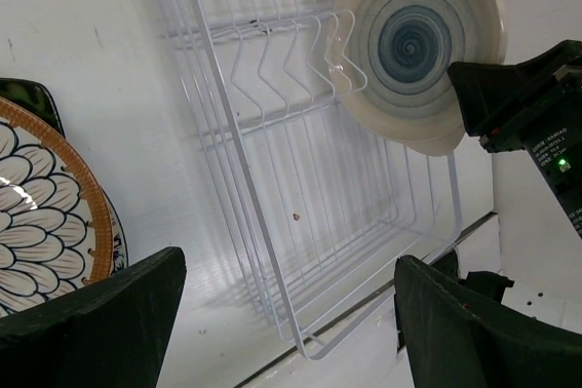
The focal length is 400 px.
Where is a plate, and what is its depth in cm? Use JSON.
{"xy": [425, 17], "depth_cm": 38.6}
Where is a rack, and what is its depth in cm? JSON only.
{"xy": [325, 200], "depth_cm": 53.4}
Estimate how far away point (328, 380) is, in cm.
56.6
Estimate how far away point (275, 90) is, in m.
0.456
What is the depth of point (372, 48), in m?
0.427
